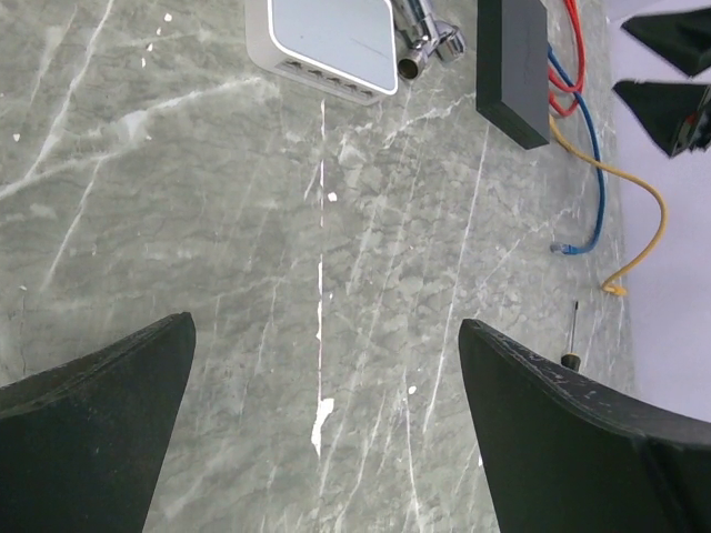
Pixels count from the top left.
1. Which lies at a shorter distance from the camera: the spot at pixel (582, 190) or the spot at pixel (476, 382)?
the spot at pixel (476, 382)
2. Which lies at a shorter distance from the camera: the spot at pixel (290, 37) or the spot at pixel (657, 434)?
the spot at pixel (657, 434)
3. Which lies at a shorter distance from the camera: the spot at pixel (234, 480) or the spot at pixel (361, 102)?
the spot at pixel (234, 480)
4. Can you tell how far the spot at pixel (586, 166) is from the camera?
629 millimetres
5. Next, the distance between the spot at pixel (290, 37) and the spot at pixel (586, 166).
502 millimetres
